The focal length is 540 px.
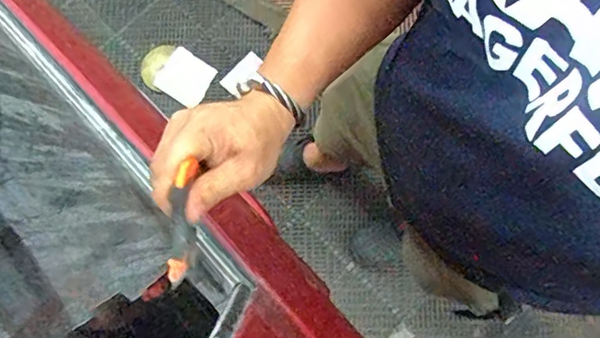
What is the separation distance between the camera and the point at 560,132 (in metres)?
0.270

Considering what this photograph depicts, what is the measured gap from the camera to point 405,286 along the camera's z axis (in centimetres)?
147.6

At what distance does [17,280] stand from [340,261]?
4.201 feet

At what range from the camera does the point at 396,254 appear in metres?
1.487

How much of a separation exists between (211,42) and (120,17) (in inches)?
11.93

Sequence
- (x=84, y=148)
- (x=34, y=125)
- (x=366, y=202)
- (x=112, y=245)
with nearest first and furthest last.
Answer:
(x=112, y=245)
(x=34, y=125)
(x=84, y=148)
(x=366, y=202)

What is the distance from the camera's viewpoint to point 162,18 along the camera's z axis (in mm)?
1725

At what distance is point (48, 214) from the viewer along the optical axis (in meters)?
0.341

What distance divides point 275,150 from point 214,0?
143.5 cm

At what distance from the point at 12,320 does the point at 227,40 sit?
1.542 meters

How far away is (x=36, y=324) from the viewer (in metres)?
0.258

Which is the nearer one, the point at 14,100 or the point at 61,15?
the point at 14,100

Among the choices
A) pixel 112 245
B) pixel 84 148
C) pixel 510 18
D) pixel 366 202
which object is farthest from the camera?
pixel 366 202

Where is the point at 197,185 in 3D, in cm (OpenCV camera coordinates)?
(-7.6, 1.3, 39.9)

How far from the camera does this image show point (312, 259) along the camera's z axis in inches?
60.03

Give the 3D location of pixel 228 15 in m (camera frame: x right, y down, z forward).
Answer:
(-0.232, -0.494, 1.730)

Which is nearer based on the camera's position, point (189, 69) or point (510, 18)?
point (510, 18)

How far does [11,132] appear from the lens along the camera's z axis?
1.270 feet

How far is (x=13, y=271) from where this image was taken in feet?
0.900

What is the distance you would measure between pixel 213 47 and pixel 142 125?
34.3 centimetres

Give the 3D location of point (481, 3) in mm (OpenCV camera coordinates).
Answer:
(100, -91, 296)

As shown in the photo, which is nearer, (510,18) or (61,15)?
(510,18)

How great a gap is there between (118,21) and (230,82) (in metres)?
0.411
